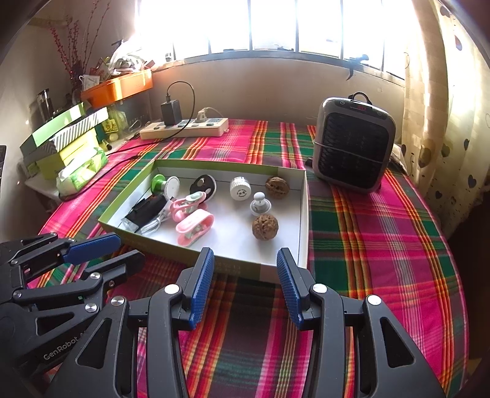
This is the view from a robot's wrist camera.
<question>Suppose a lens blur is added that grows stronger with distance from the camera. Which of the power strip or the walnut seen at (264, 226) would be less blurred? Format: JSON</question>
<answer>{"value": "the walnut"}</answer>
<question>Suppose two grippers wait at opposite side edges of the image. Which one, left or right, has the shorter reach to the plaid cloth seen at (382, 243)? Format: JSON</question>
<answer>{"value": "right"}</answer>
